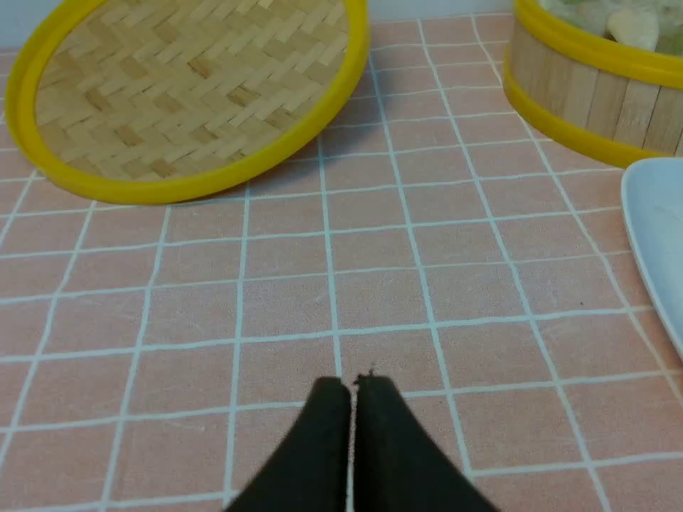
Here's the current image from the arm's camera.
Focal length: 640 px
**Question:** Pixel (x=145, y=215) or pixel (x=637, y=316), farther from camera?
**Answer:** pixel (x=145, y=215)

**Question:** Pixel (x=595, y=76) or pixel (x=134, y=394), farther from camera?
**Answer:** pixel (x=595, y=76)

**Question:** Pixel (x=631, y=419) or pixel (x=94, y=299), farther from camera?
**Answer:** pixel (x=94, y=299)

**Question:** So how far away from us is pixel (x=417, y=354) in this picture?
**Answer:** approx. 11.5 inches

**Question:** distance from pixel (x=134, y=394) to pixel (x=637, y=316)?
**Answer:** approx. 9.3 inches

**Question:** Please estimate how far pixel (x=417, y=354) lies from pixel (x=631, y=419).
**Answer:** approx. 3.6 inches

